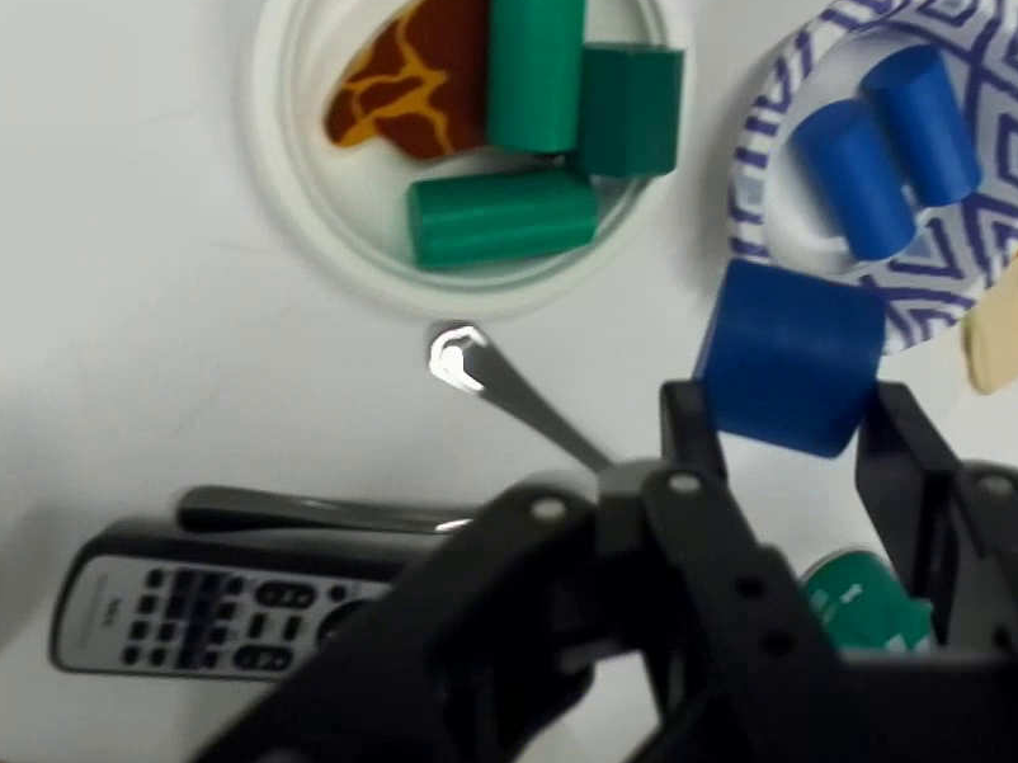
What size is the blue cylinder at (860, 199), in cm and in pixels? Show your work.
Physical size ≈ 6.6 cm
Edges: (824, 106), (884, 259)
Size in the image = √((884 − 824)² + (259 − 106)²) = 164 px
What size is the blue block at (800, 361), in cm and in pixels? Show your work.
Physical size ≈ 3.0 cm
Edges: (706, 338), (875, 380)
Size in the image = √((875 − 706)² + (380 − 338)²) = 174 px
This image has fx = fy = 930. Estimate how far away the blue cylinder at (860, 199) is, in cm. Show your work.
Distance = focal length × physical size / size in the image = 930 × 6.6 / 164 = 37.4 cm
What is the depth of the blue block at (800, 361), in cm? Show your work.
Distance = focal length × physical size / size in the image = 930 × 3.0 / 174 = 16.0 cm
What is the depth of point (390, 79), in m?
0.285
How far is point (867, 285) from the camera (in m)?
0.398
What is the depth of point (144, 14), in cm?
27.2
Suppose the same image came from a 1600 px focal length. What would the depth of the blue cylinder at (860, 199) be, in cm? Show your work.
Distance = focal length × physical size / size in the image = 1600 × 6.6 / 164 = 64.4 cm
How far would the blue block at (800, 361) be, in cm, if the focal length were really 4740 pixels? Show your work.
Distance = focal length × physical size / size in the image = 4740 × 3.0 / 174 = 81.7 cm
